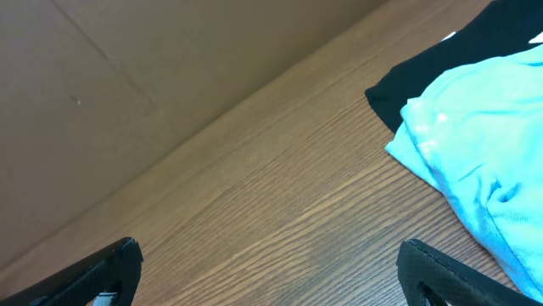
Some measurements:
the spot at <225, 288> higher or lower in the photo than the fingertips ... lower
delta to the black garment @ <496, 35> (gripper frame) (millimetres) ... 282 right / 62 up / 300 forward
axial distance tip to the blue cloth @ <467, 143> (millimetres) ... 146
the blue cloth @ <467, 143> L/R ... right
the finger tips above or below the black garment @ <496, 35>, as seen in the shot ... below
